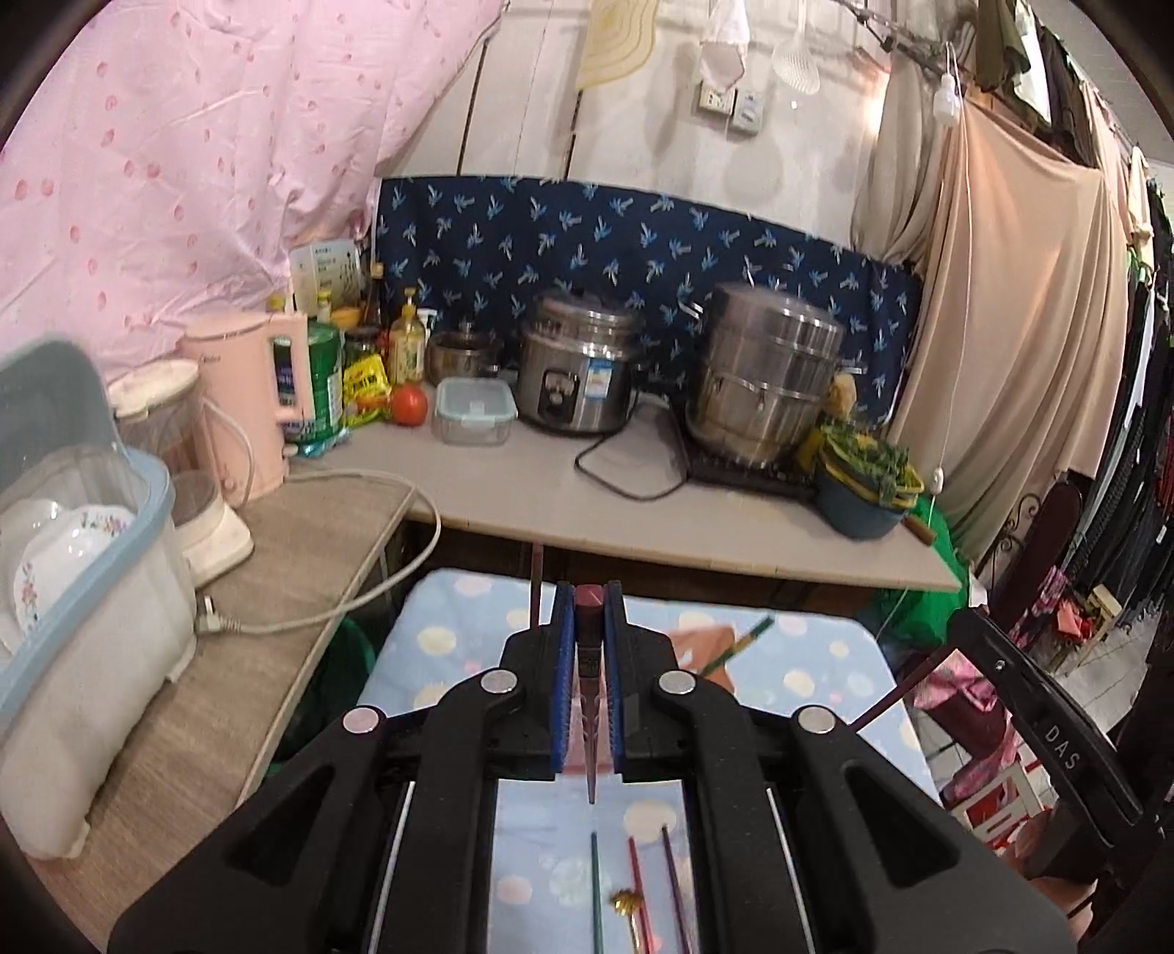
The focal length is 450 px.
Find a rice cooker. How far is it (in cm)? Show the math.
Pixel: (577, 382)
Edge pixels: (568, 435), (588, 298)
Size in pixels = sqrt((588 - 568)^2 + (435 - 298)^2) = 138 px
Physical size: about 27.1 cm
Distance = focal length * physical size / size in pixels = 450 * 27.1 / 138 = 88.4 cm
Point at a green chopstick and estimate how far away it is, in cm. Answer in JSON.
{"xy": [738, 646], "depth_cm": 31.2}
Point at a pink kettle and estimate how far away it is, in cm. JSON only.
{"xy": [250, 404], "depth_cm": 46.6}
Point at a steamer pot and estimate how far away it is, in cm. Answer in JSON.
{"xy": [771, 382], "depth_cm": 73.5}
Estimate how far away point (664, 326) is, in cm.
107.9
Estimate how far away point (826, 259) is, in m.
0.94
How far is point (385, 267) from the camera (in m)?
1.01
